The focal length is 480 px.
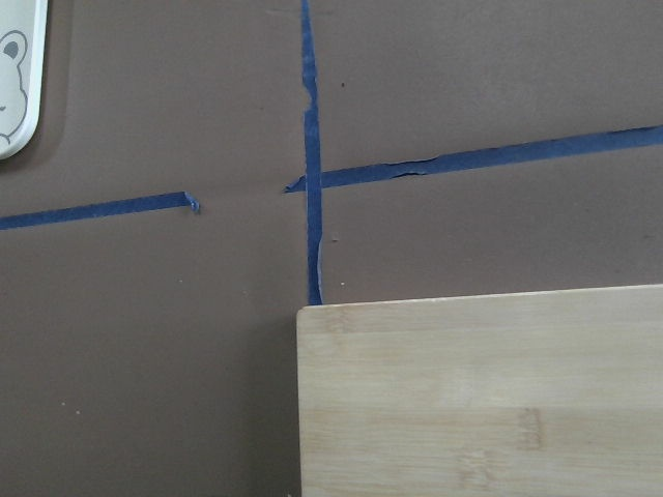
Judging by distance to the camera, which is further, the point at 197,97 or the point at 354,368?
the point at 197,97

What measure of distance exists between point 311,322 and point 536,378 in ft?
0.380

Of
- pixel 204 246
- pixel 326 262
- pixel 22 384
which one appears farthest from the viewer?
pixel 22 384

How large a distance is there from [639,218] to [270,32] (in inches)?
9.62

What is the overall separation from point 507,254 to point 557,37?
12.2cm

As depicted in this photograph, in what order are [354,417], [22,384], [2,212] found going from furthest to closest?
1. [2,212]
2. [22,384]
3. [354,417]

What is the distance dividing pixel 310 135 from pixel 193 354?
15.7 cm

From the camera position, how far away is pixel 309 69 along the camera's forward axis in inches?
11.92

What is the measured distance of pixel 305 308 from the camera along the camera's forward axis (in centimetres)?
26.5

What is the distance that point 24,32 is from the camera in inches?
14.99

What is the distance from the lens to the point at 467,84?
0.271 metres

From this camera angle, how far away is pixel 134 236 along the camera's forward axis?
12.88 inches

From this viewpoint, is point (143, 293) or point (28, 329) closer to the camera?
point (143, 293)

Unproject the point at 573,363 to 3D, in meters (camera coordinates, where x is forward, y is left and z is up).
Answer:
(0.223, -0.113, -0.055)

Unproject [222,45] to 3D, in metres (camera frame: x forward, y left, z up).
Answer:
(0.326, 0.075, 0.138)

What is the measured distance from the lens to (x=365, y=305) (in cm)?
25.5

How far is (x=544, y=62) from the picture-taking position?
26.0cm

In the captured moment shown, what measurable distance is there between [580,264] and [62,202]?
344mm

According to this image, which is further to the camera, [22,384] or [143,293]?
[22,384]

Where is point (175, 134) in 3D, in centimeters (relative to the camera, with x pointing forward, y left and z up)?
(32.8, 10.7, 7.7)

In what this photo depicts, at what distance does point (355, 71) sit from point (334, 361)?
174mm

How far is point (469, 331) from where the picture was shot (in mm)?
238

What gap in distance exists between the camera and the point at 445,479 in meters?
0.231
